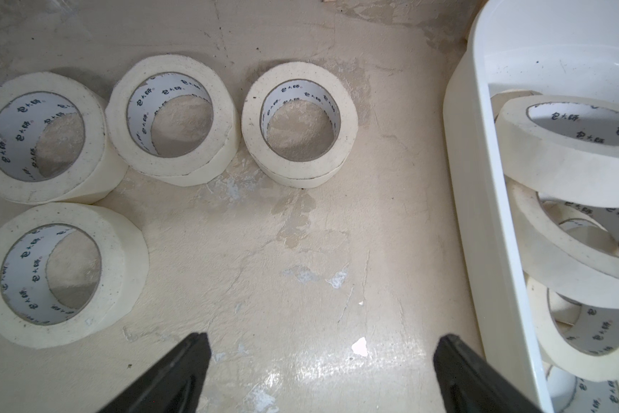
Hey, quick one: is the masking tape roll @ [296, 81] or the art tape roll @ [161, 78] farther from the gripper's fingertips? Answer: the art tape roll
Which horizontal side of the robot's hand does the cream-coloured masking-tape roll @ [78, 181] occupy in the photo? Answer: left
Judging by the image, which way, down or up, should the cream-coloured masking-tape roll @ [78, 181] go to reach the masking tape roll @ [296, 81]? Answer: up
